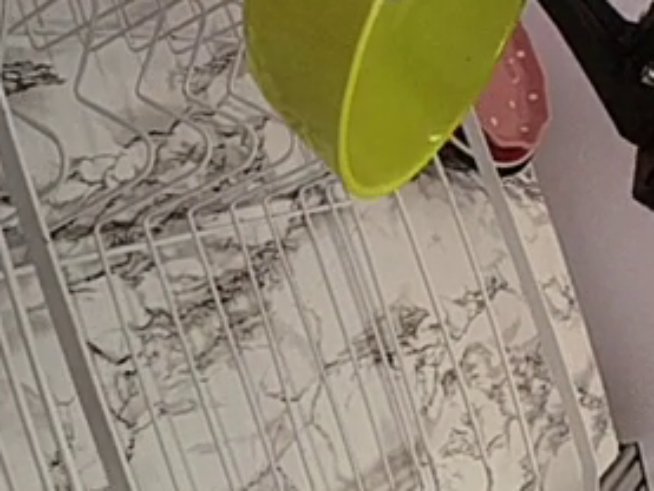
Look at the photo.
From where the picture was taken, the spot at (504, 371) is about 629 mm away.
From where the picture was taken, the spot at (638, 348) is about 806 mm away.
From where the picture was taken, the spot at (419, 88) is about 257 mm away.
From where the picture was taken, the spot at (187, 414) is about 371 mm away.
